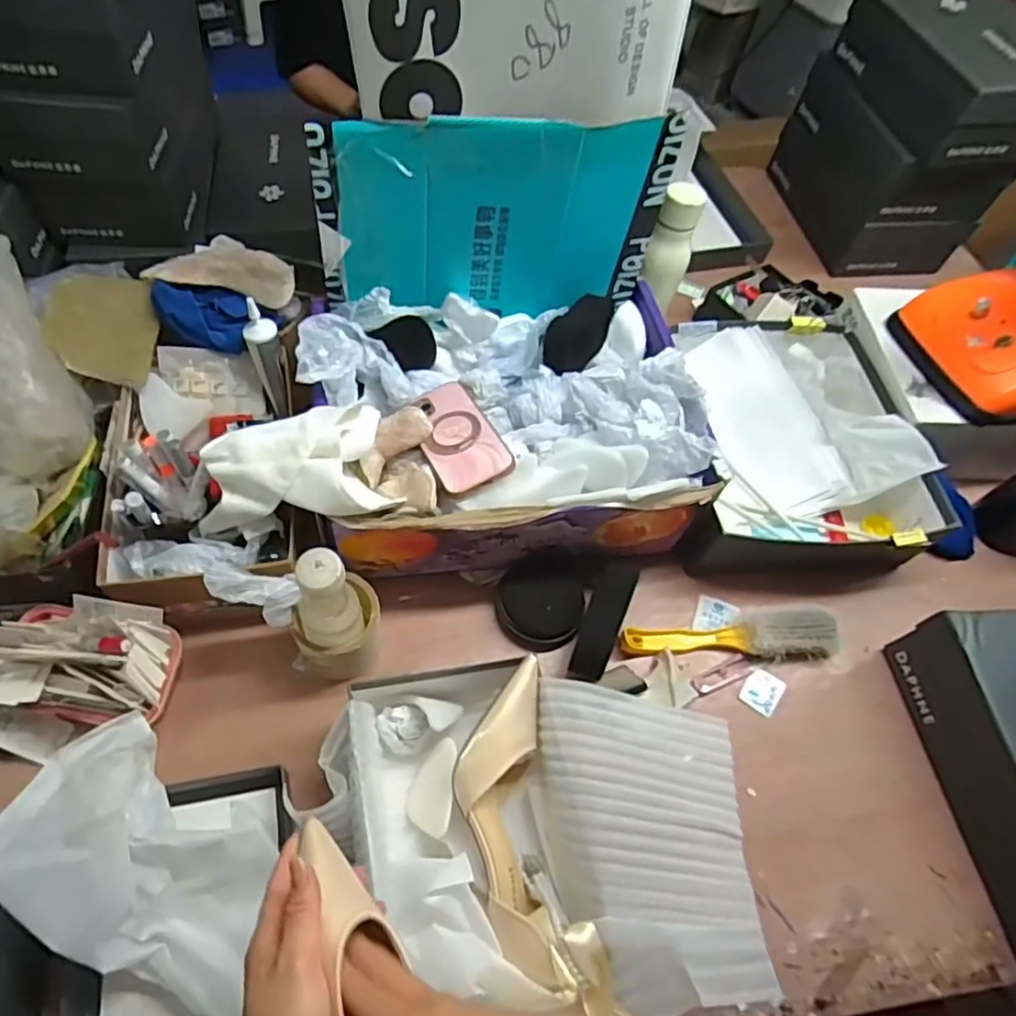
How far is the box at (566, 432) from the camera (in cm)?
70.8
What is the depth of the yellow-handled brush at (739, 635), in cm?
67.7
